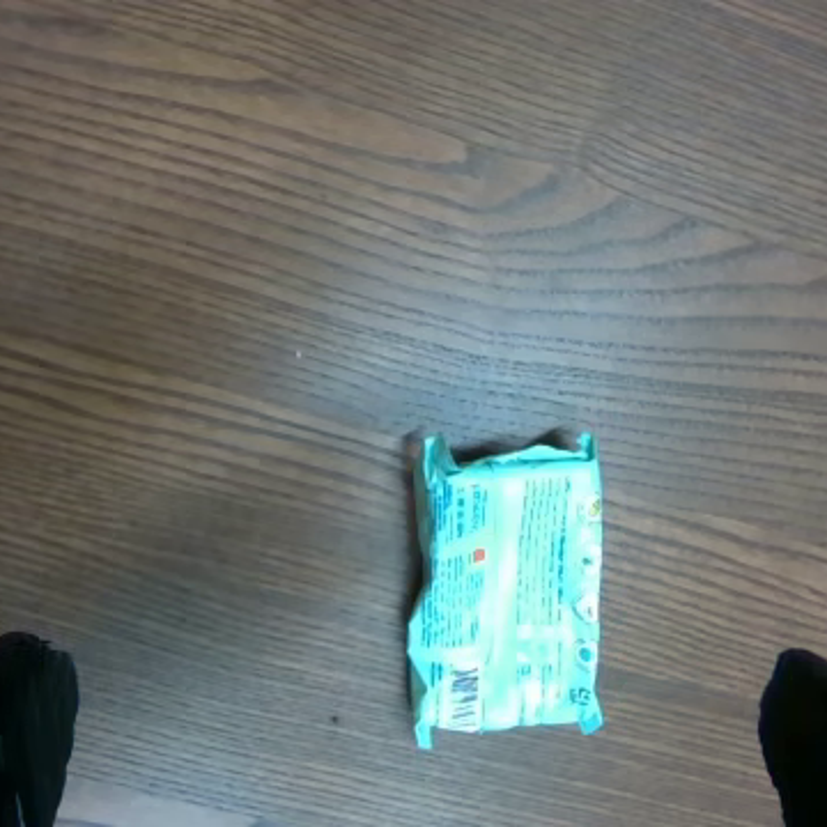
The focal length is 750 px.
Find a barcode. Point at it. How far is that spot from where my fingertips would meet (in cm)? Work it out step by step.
Where the fingertips would meet: pixel (403, 681), depth: about 9.5 cm
Barcode: pixel (465, 710), depth: about 29.2 cm
Forward = object depth - fingertip depth = 29.2 - 9.5 = 19.7 cm
Right of the fingertips: about 2.2 cm
Down from the fingertips: about 8.1 cm
Straight-line distance = sqrt(forward^2 + right^2 + down^2) = sqrt(19.7^2 + 2.2^2 + 8.1^2) = 21.4 cm
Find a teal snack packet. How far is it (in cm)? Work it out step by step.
Pixel: (506, 619)
Opposite edges: (505, 455), (505, 729)
Size in pixels = 729 - 455 = 274 px
True size: about 10.9 cm
Distance from the camera = focal length * true size / size in pixels = 750 * 10.9 / 274 = 29.8 cm
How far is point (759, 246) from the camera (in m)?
0.321
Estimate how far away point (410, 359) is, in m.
0.301
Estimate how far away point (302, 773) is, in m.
0.301
